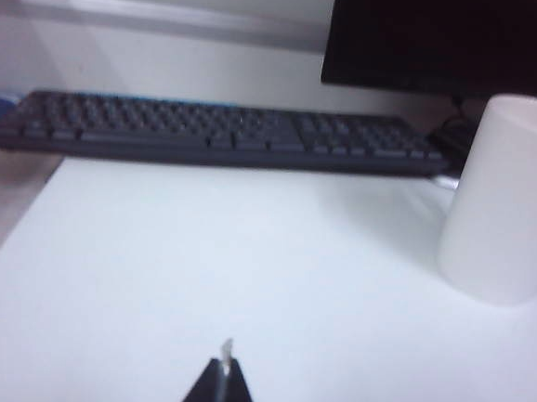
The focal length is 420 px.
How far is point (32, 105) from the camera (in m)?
0.387
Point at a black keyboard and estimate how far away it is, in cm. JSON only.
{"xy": [88, 124], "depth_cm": 36.4}
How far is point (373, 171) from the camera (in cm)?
42.5
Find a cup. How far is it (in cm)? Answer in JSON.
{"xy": [497, 247], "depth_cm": 27.9}
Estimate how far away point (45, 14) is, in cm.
51.9
